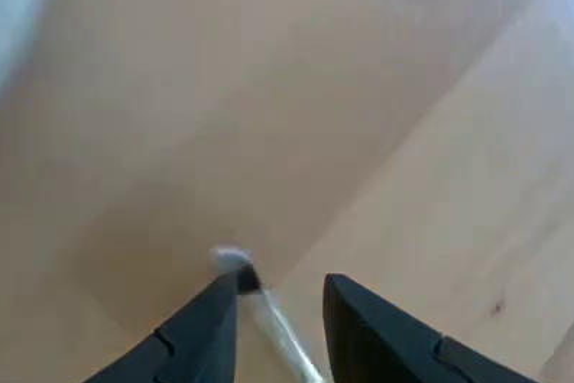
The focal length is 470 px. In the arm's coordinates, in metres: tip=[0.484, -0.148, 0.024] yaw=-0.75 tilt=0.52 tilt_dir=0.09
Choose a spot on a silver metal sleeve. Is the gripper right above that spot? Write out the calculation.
Silver metal sleeve: at (273, 324)
Going straight down, the gripper lands at: (230, 283)
Offset right in the image ≈ 0.014 m
Offset up in the image ≈ -0.012 m
Image right, in the arm's axes = (cos(yaw), sin(yaw)) = (cos(-0.75), sin(-0.75)) = (0.732, -0.682)
Image up, in the arm's axes = (-sin(yaw), cos(yaw)) = (0.682, 0.732)
Move = offset right × image right + offset up × image up = 0.014 × (0.732, -0.682) + (-0.012) × (0.682, 0.732) = (0.002, -0.018) m
Target = tip + move = (0.484, -0.148) + (0.002, -0.018) = (0.486, -0.166) m
Distance to move = √(0.002² + (-0.018)²) = 0.018 m
Lined up (within 0.02 m)? 0.018 < 0.02, so yes
